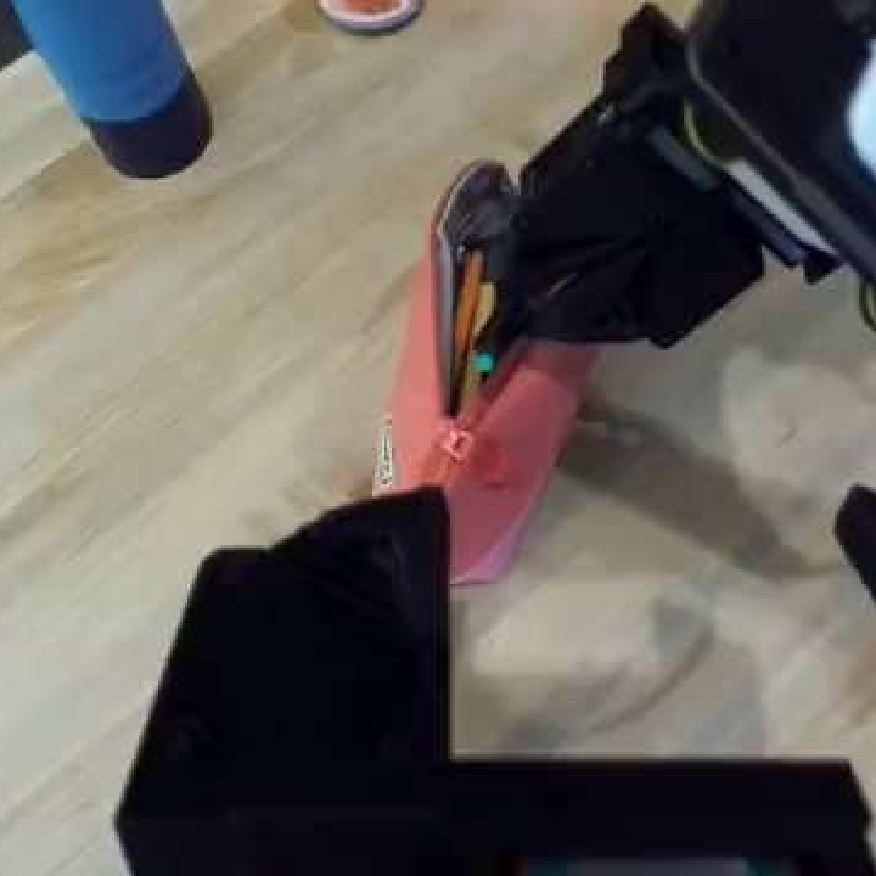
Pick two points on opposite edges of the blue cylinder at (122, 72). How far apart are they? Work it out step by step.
Physical size: about 7.0 cm
Endpoints: (68, 99), (179, 44)
Size in the image = sqrt((179 - 68)^2 + (99 - 44)^2) = 124 px
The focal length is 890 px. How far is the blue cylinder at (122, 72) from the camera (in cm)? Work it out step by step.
Depth = focal length * physical size / size in the image = 890 * 7.0 / 124 = 50.2 cm
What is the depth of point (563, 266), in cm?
35.1
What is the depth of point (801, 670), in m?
0.469
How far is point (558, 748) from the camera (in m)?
0.462
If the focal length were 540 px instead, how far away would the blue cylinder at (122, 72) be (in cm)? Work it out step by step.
Depth = focal length * physical size / size in the image = 540 * 7.0 / 124 = 30.5 cm
